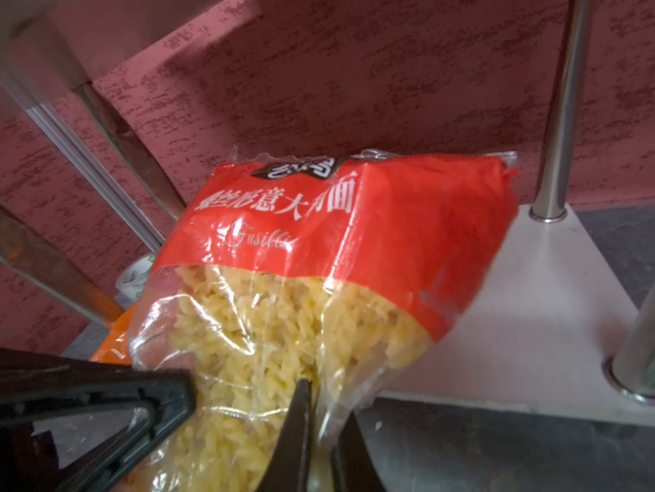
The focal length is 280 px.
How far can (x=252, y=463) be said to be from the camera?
9.3 centimetres

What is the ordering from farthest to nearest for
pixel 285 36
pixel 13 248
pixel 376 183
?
pixel 285 36, pixel 13 248, pixel 376 183

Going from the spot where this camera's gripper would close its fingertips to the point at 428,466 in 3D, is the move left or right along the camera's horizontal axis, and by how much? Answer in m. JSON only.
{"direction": "right", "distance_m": 0.090}

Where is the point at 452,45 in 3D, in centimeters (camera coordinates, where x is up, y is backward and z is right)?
(21.2, -31.3, 14.0)

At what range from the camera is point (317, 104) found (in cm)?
39.9

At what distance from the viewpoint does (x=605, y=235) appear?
1.073 feet

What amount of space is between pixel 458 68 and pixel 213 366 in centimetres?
38.1

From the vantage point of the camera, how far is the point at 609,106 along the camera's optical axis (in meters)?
0.32

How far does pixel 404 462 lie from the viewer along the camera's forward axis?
0.25 meters

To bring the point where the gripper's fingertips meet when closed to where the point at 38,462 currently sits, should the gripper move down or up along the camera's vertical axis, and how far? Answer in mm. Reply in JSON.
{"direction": "down", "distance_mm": 27}

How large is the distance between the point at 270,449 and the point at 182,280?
6.7 cm

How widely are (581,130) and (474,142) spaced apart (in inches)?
4.33

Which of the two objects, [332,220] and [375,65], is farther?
[375,65]

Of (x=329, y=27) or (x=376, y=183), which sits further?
(x=329, y=27)

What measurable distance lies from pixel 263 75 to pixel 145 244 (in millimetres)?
620

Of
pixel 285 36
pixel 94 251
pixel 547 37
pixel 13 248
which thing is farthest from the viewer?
pixel 94 251

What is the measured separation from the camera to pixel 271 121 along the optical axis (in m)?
0.44

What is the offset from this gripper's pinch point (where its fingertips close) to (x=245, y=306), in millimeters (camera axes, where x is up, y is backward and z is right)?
(27, -8, -25)

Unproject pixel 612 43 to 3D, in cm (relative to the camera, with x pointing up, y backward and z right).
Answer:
(18.8, -28.3, 28.1)

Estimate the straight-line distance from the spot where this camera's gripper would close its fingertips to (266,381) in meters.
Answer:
0.02

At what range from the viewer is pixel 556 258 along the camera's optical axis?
259 mm

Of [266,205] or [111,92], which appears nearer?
[266,205]

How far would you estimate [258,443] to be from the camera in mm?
94

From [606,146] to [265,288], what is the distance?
445 millimetres

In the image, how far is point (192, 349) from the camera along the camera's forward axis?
4.20 inches

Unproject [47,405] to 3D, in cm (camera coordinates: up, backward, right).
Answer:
(-4.8, -8.6, -9.0)

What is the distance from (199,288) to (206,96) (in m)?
0.44
